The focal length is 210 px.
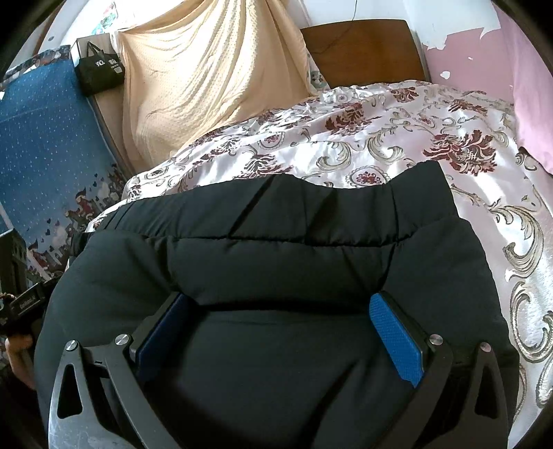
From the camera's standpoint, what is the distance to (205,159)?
53.2 cm

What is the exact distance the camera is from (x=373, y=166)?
27.9 centimetres

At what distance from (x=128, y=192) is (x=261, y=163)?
37.1 centimetres

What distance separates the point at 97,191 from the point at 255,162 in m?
0.977

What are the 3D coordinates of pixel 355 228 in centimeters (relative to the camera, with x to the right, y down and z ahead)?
(5.3, -0.4, 13.7)

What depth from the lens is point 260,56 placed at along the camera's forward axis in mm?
818

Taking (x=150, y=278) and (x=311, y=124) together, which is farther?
(x=311, y=124)

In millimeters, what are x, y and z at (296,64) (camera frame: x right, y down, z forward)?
(111, -1033, 989)

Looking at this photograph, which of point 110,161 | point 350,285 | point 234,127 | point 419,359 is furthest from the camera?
point 110,161

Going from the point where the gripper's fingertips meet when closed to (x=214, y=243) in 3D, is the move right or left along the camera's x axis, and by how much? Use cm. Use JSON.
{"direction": "left", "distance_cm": 4.2}

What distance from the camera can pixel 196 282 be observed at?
0.125 m

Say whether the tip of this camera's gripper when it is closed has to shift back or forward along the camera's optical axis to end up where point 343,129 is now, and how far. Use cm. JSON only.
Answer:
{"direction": "forward", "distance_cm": 30.3}

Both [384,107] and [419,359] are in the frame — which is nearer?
[419,359]

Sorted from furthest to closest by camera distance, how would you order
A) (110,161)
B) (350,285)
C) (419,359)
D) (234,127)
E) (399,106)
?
(110,161), (234,127), (399,106), (350,285), (419,359)

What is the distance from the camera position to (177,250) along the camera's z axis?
13.3 centimetres

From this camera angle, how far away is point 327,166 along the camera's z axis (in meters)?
0.314

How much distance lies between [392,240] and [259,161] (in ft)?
1.061

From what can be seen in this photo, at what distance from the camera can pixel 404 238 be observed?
131 mm

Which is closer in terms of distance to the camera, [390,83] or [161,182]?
[161,182]

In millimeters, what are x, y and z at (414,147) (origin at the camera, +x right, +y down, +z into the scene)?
(234, -148, 288)

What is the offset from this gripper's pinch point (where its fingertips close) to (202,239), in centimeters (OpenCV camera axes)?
(-5.1, -3.3, 0.7)

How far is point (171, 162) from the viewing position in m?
0.632

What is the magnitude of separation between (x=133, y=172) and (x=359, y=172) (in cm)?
138.0

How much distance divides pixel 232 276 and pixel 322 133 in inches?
17.35

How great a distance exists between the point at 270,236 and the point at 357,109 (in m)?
0.522

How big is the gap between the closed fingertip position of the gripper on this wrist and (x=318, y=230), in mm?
47

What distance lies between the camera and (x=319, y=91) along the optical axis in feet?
3.466
